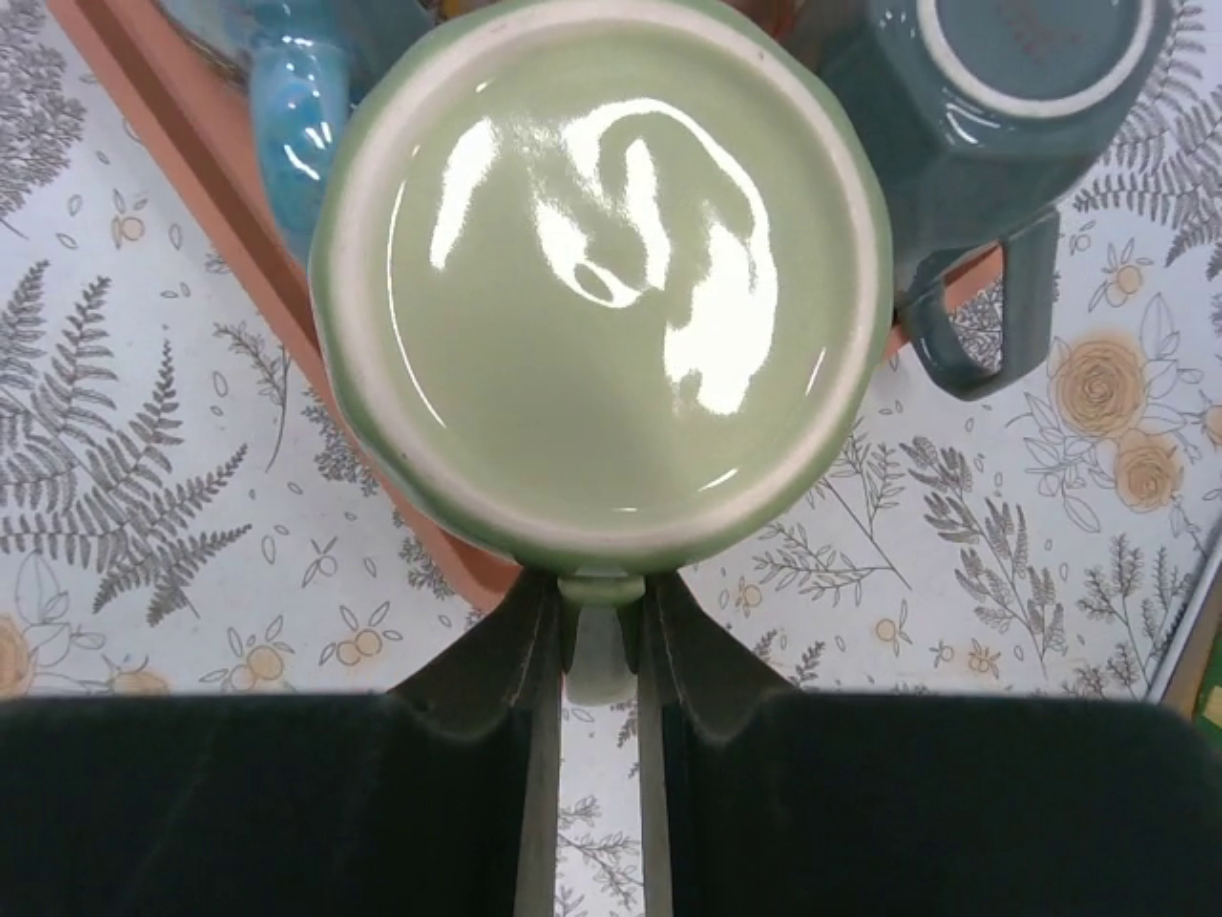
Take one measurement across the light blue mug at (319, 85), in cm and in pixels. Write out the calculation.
Real size ~ 4.3 cm
Endpoints: (252, 121), (428, 29)
Size in pixels = sqrt((428 - 252)**2 + (121 - 29)**2) = 199 px
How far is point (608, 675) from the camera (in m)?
0.12
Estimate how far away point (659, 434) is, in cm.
10.0
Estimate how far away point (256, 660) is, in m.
0.27
